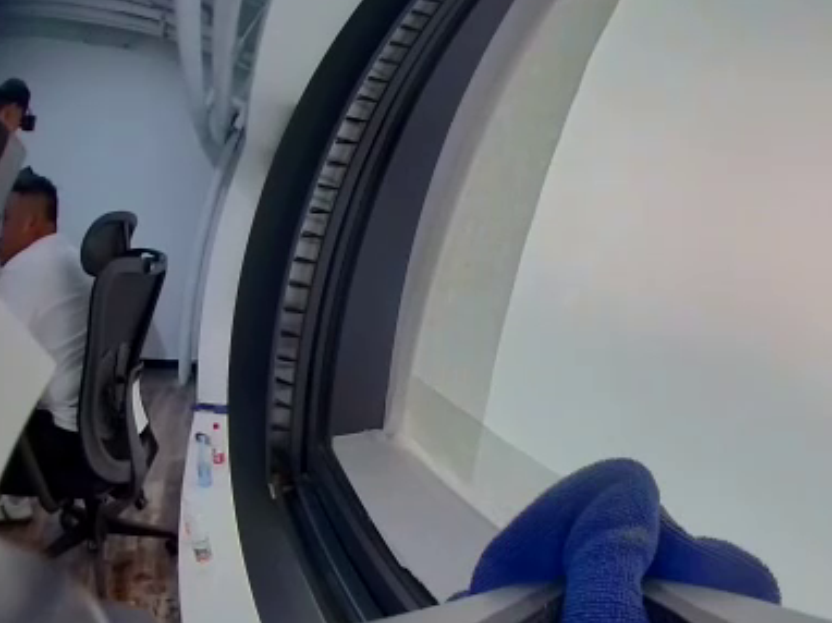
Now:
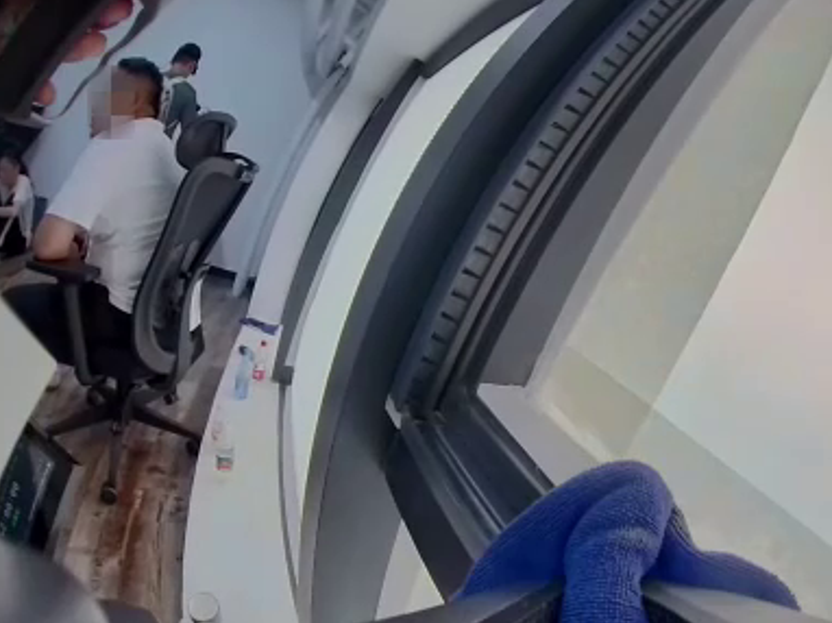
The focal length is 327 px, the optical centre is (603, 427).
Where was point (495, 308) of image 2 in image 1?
[323, 353]
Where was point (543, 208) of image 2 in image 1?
[340, 246]
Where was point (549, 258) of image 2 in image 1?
[360, 294]
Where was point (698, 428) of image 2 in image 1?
[525, 438]
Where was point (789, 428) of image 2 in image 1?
[611, 419]
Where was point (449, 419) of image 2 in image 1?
[315, 479]
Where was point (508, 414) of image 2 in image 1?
[361, 462]
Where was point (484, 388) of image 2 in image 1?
[337, 441]
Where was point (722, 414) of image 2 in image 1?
[544, 419]
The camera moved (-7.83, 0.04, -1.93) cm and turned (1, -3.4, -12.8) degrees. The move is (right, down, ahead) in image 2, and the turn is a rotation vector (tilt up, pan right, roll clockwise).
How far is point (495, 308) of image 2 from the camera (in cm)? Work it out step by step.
In image 1: (323, 353)
Lens distortion: too large to triangulate
Depth ≈ 18.8 cm
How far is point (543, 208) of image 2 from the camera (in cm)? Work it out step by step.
In image 1: (340, 246)
Lens distortion: too large to triangulate
Depth ≈ 17.2 cm
